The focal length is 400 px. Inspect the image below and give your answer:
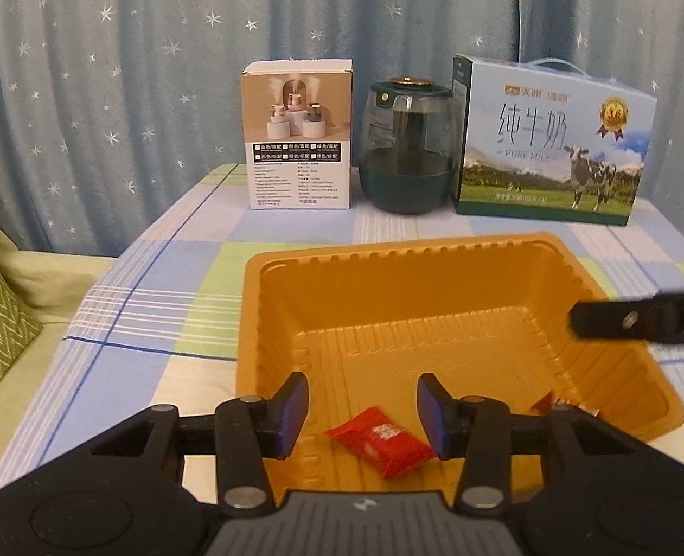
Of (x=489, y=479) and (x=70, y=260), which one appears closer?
(x=489, y=479)

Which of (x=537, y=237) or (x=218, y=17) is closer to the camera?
(x=537, y=237)

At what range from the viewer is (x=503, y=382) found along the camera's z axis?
11.36 inches

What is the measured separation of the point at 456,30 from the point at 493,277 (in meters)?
0.41

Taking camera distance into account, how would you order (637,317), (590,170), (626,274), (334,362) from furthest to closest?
(590,170) → (626,274) → (334,362) → (637,317)

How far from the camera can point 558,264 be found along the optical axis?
31.3 centimetres

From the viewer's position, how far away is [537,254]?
330 millimetres

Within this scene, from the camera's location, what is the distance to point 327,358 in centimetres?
31.5

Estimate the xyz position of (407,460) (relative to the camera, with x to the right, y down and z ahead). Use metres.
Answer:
(0.037, 0.106, 0.217)

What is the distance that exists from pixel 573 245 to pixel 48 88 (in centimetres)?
107.2

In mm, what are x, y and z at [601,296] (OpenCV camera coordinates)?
(200, 14, 267)

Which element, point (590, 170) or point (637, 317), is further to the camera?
point (590, 170)

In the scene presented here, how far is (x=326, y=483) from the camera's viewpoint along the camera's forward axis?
9.05 inches

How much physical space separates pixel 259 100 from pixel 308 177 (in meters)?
0.12

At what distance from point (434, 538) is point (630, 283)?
0.47 meters

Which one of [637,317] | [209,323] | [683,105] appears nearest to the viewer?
[637,317]

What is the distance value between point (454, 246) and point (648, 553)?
29.7 centimetres

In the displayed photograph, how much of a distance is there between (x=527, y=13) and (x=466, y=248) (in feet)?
1.47

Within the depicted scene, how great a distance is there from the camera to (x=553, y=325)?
0.32 m

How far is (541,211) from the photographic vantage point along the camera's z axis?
0.50 metres

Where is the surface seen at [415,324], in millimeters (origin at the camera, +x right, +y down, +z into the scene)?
(63, 40, 341)

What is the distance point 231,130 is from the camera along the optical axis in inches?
27.54

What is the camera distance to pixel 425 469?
0.766 feet
